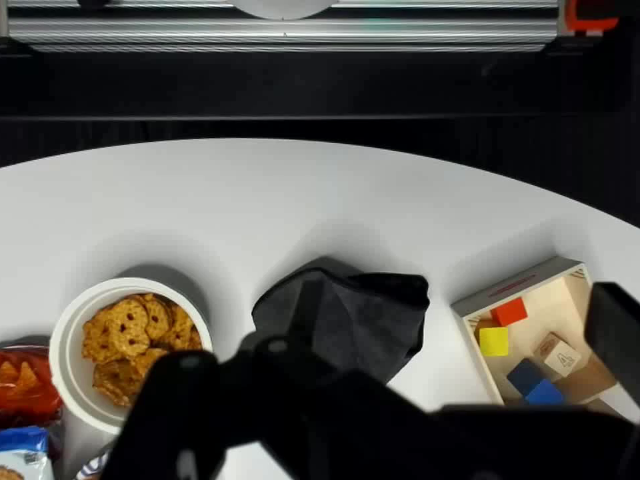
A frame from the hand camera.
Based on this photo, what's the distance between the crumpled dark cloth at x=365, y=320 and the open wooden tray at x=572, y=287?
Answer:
227 millimetres.
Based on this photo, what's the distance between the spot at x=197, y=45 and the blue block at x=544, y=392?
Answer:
452 millimetres.
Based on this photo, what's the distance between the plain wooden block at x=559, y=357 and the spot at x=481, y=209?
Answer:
175 millimetres.
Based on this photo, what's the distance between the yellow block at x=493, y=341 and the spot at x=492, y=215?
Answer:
136 millimetres.
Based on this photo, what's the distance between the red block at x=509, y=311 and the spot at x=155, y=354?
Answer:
363 millimetres.
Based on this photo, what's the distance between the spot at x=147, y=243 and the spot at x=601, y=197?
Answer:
1178 millimetres.
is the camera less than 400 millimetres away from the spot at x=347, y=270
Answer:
No.
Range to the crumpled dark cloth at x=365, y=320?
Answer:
473 millimetres.
